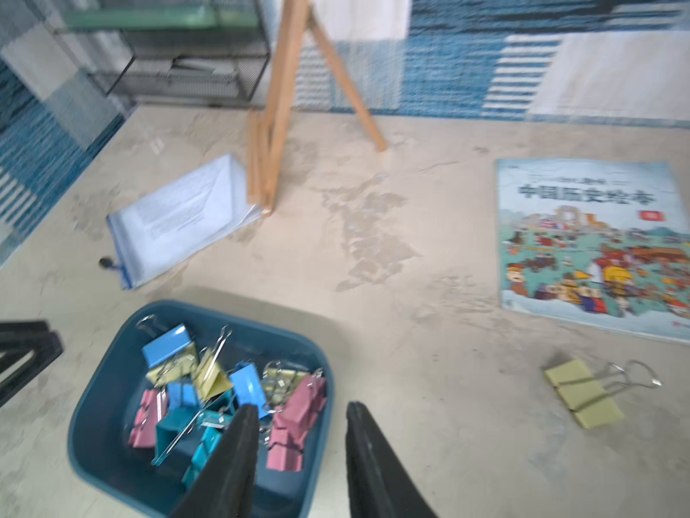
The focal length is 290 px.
the pink binder clip at (142,430) offset from the jaw tips along pointing direction:
13.5 centimetres
Fingers up or down in cam image for the pink binder clip at (142,430):
down
the pink binder clip at (142,430) left/right of gripper:
left
the blue clip at (174,340) along-axis offset from fingertips:
20.2 centimetres
left/right shift for the blue clip at (174,340):
15.4 centimetres left
